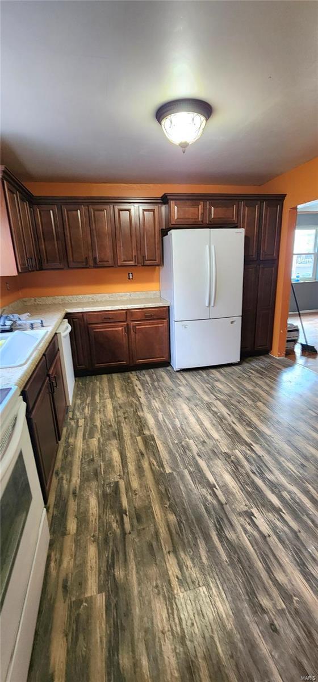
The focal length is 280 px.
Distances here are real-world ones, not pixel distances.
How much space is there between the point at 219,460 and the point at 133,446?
673mm

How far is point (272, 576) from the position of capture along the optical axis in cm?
128

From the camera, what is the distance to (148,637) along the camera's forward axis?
1.09 meters

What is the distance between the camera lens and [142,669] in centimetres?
100

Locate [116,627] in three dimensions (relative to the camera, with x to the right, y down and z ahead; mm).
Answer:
(-171, 1154, 1121)

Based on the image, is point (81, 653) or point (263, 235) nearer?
point (81, 653)

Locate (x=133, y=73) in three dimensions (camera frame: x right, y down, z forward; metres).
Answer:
(-0.14, -1.52, 1.58)

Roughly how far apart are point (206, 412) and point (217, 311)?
1401 millimetres

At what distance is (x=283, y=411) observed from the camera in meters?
2.63

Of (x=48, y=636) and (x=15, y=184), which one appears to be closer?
(x=48, y=636)

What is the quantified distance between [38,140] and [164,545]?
3.06 metres

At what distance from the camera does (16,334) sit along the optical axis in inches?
83.7

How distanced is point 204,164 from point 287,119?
1.06 meters

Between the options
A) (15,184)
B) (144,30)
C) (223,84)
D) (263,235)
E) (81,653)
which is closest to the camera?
(81,653)

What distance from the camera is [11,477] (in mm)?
1006

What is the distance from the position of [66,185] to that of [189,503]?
3.70 meters

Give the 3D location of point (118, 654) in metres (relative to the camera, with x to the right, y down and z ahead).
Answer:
(-0.15, 1.18, 1.04)

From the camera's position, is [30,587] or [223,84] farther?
[223,84]

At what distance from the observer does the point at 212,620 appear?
44.5 inches

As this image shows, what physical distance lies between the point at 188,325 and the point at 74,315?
1404 mm

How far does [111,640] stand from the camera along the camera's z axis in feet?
3.55

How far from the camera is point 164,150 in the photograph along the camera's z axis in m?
2.66

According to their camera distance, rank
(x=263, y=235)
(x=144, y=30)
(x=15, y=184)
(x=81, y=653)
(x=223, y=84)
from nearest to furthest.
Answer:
(x=81, y=653) → (x=144, y=30) → (x=223, y=84) → (x=15, y=184) → (x=263, y=235)
